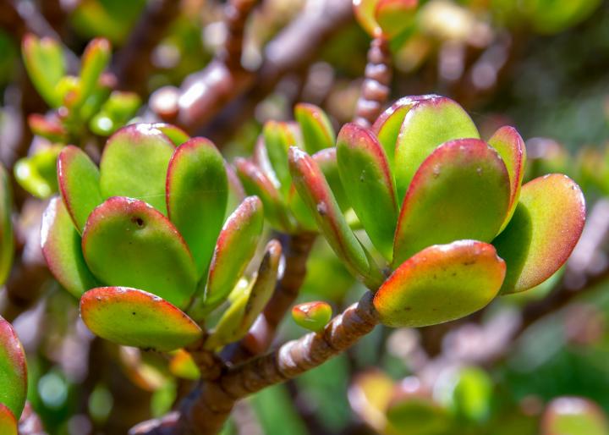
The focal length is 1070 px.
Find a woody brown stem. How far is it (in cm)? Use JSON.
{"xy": [375, 83], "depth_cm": 36.5}
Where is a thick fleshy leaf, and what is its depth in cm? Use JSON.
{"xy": [331, 217], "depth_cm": 26.3}
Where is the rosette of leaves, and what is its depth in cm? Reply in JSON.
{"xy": [441, 212], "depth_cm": 26.3}
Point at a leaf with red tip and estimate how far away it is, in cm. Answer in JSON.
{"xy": [198, 196], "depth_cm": 29.0}
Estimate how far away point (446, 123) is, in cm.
27.6
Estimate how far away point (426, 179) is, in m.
0.258
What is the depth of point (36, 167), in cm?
36.1
